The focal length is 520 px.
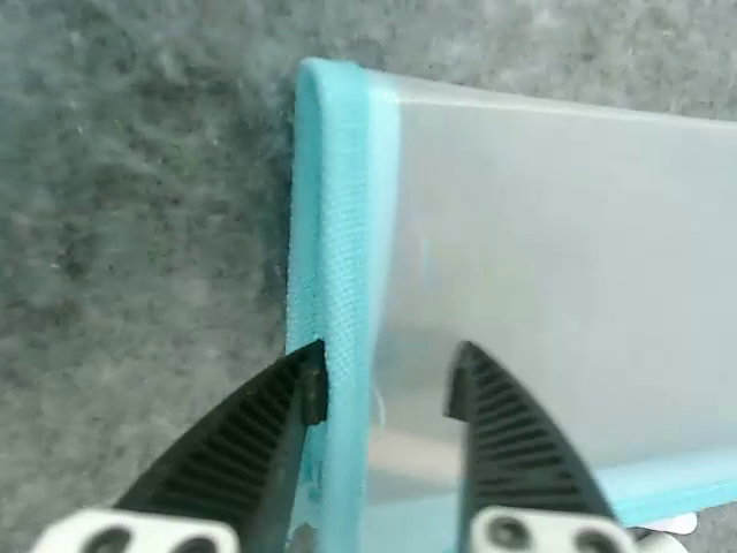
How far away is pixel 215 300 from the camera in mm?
128

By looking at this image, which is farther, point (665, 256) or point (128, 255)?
point (665, 256)

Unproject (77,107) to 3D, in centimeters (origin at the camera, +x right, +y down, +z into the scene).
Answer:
(-6.4, -3.6, 11.1)

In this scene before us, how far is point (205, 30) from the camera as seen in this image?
11.6cm

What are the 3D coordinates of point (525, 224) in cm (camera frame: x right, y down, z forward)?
(4.3, -1.5, 15.2)

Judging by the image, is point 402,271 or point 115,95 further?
point 402,271

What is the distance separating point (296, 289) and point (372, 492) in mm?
69

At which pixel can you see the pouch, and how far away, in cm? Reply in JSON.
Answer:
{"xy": [553, 229], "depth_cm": 15.7}

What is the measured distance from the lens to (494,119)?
0.142 meters

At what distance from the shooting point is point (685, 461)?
0.651 feet

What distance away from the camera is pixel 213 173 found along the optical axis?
0.122 meters

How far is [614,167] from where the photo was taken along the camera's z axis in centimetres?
16.1

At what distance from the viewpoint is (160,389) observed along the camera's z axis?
0.128 metres

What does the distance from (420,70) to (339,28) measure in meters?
0.023

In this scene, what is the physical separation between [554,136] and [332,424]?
0.102 metres

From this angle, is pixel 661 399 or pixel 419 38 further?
pixel 661 399

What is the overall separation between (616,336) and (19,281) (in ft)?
0.560

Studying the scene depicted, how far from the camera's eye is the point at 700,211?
177 millimetres
